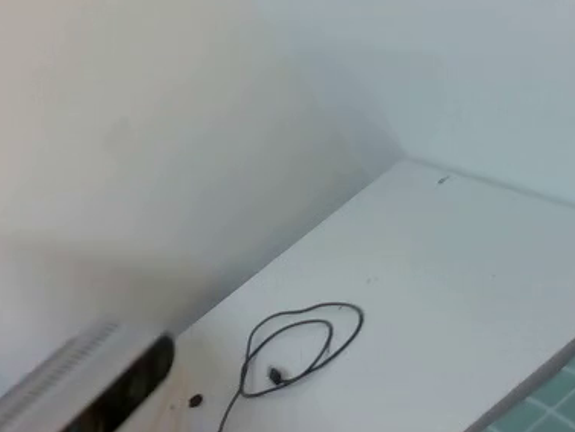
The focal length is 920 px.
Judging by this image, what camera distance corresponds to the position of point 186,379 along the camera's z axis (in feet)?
3.67

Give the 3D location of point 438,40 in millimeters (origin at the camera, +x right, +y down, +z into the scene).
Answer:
(154, -180, 948)

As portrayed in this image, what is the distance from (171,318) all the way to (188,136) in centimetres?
27.7

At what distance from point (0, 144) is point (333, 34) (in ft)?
1.49

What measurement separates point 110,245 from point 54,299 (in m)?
0.11

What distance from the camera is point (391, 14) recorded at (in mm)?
1001

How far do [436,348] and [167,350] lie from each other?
57.5cm

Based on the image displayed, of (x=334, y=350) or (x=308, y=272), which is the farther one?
(x=308, y=272)

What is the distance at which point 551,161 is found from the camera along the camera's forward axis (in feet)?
2.99

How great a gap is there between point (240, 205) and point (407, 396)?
0.61 metres

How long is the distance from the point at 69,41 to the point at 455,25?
0.56 m

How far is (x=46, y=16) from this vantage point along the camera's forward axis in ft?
3.94

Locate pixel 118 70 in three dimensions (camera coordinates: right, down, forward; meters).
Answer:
(-0.230, -0.197, 1.265)

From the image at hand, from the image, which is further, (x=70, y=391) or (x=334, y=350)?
(x=334, y=350)

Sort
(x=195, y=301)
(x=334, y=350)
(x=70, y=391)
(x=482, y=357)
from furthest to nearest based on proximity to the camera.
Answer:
(x=195, y=301) > (x=334, y=350) > (x=482, y=357) > (x=70, y=391)

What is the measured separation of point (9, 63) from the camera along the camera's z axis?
119.5cm

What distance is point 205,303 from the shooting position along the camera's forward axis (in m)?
1.41

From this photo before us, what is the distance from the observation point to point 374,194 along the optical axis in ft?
4.06

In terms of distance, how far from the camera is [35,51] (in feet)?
3.96

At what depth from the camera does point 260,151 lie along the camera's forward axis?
1388mm

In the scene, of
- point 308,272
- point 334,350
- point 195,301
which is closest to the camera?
point 334,350

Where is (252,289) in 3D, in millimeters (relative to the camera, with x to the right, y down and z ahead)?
(-46, 97, 1221)

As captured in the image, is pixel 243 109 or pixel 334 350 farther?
pixel 243 109
